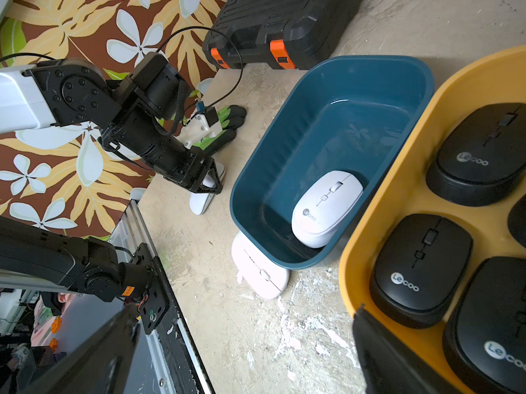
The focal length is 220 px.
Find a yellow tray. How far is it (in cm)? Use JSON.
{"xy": [496, 76], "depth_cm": 19.0}
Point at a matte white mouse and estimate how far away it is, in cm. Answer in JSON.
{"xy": [330, 199], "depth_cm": 26.4}
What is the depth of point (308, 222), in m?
0.27
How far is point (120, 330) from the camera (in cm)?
8.7
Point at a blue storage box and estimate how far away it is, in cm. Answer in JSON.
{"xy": [347, 117], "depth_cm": 31.5}
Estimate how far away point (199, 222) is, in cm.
45.6
